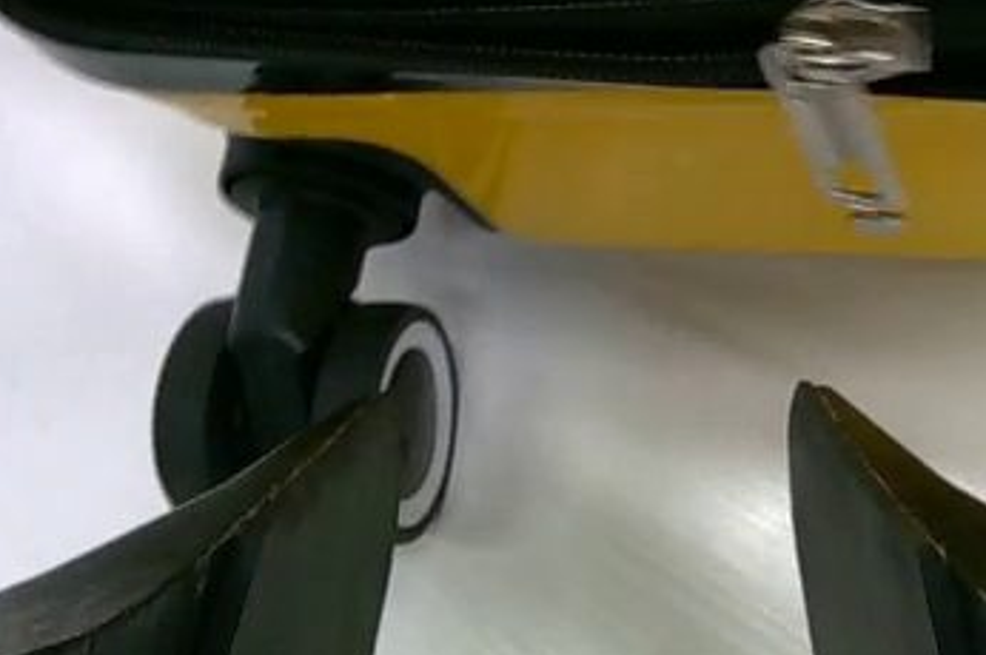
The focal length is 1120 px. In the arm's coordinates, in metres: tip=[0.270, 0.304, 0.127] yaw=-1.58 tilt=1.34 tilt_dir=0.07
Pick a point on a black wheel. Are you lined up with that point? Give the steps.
Black wheel: pixel (200, 411)
Where the gripper would land if it went straight down: (760, 556)
Gap right in the picture ≈ -0.096 m
Gap up in the picture ≈ 0.024 m
Picture right, in the arm's axes = (cos(yaw), sin(yaw)) = (cos(-1.58), sin(-1.58)) = (-0.009, -1.000)
Picture up, in the arm's axes = (-sin(yaw), cos(yaw)) = (1.000, -0.009)
Move = gap right × picture right + gap up × picture up = -0.096 × (-0.009, -1.000) + 0.024 × (1.000, -0.009) = (0.025, 0.096) m
New position = tip + move = (0.270, 0.304) + (0.025, 0.096) = (0.295, 0.400) m
Distance to move = √(0.025² + 0.096²) = 0.099 m
Lined up (within 0.02 m)? 0.099 ≥ 0.02, so no
